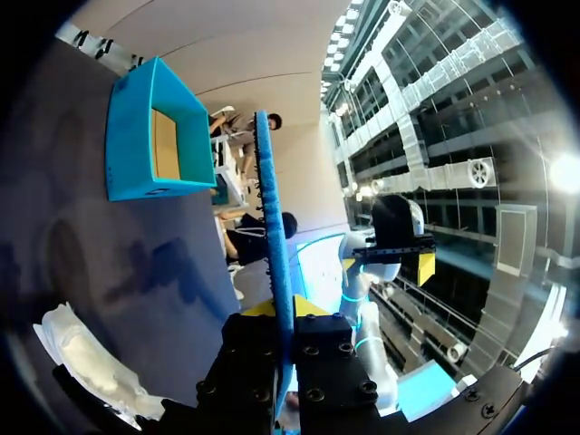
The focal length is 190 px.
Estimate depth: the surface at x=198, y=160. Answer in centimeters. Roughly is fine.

60 cm

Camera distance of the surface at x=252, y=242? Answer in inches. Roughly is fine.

64 in

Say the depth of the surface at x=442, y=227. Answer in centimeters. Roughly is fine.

379 cm

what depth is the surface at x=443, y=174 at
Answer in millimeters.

3003 mm

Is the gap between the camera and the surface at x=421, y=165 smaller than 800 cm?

yep

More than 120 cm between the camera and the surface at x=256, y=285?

yep

